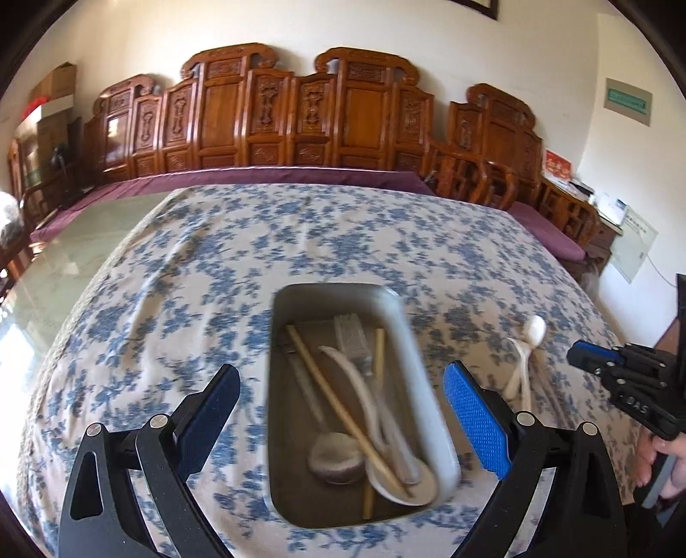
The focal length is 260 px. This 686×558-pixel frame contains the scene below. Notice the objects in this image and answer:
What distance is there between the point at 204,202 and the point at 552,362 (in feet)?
2.310

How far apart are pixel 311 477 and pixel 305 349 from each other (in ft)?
0.406

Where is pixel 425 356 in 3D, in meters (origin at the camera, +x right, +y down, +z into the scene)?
(0.089, 0.069, 0.271)

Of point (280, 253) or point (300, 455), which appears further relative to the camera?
point (280, 253)

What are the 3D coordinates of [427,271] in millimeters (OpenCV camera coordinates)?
(128, -31, 385)

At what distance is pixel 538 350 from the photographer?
28.7 centimetres

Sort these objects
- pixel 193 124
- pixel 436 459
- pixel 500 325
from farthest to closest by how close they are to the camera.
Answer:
1. pixel 193 124
2. pixel 500 325
3. pixel 436 459

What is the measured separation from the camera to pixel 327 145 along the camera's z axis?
1120 mm

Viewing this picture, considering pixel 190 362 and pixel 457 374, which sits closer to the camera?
pixel 457 374

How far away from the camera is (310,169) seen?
1.085 meters

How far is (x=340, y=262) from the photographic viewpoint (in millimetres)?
375

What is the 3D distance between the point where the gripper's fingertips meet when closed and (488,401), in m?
0.074

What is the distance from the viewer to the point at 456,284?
14.70 inches

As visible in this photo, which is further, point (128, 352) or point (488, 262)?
point (488, 262)

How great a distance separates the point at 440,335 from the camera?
11.60 inches

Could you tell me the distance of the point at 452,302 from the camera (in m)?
0.342

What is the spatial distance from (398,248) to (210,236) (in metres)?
0.321

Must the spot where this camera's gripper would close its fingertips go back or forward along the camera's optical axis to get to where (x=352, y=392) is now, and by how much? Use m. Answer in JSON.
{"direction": "forward", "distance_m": 0.101}

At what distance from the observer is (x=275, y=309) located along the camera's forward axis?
237 mm

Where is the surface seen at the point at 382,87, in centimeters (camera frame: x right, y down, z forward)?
(19.3, -99.2, 99.0)

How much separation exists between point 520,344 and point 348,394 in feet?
0.718

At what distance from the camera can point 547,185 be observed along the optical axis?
1.136 metres

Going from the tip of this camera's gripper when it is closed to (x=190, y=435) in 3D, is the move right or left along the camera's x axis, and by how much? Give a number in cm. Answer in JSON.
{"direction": "left", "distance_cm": 4.8}

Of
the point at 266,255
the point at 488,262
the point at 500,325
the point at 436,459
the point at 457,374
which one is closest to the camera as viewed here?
the point at 457,374

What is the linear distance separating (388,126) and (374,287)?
116.3 cm

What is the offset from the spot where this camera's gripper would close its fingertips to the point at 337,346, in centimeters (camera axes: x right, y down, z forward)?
(-0.5, 2.1, 13.7)

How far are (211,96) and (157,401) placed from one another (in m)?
1.384
